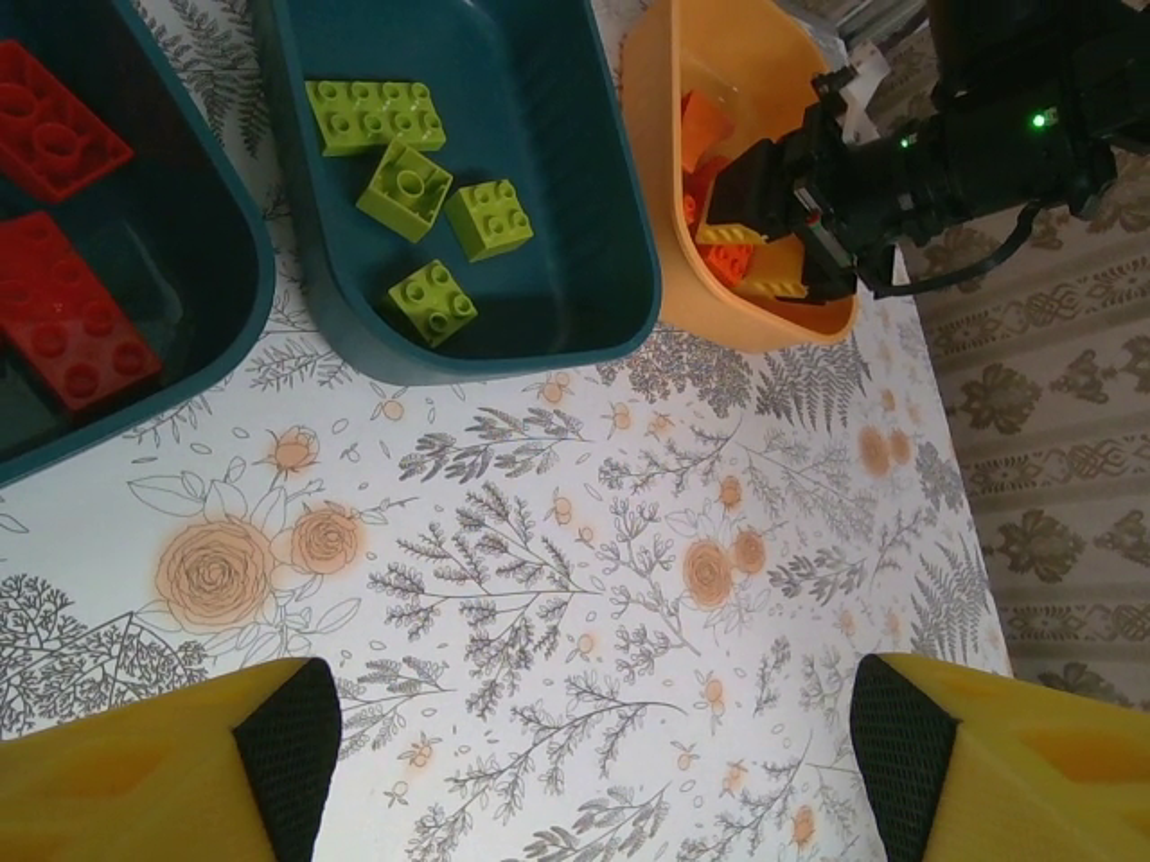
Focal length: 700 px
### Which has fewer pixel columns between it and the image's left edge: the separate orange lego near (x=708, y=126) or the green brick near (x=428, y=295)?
the green brick

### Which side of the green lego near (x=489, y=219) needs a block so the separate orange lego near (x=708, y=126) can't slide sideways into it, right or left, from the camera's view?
right

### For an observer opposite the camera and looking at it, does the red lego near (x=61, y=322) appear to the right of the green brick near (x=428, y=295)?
yes

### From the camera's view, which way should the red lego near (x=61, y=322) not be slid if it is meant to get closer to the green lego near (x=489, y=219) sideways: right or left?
left

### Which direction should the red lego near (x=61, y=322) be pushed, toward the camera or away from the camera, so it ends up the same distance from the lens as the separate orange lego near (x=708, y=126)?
away from the camera

